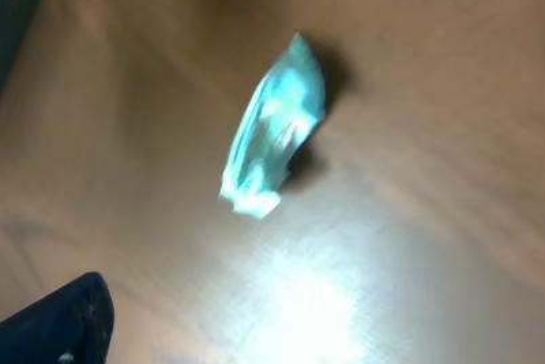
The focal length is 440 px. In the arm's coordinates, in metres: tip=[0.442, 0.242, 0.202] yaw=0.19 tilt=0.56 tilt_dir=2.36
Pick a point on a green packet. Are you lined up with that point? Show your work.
Green packet: at (285, 113)
Spot straight below the gripper: (428, 201)
Error right in the picture: about -0.085 m
Error up in the picture: about 0.056 m
Picture right, in the arm's axes = (cos(yaw), sin(yaw)) = (cos(0.19), sin(0.19)) = (0.982, 0.189)
Picture up, in the arm's axes = (-sin(yaw), cos(yaw)) = (-0.189, 0.982)
Move = error right * picture right + error up * picture up = -0.085 * (0.982, 0.189) + 0.056 * (-0.189, 0.982) = (-0.094, 0.039) m
Target = tip + move = (0.442, 0.242) + (-0.094, 0.039) = (0.348, 0.281) m
Length of the move = sqrt((-0.094)^2 + 0.039^2) = 0.102 m
Lined up (within 0.02 m)? 0.102 >= 0.02, so no
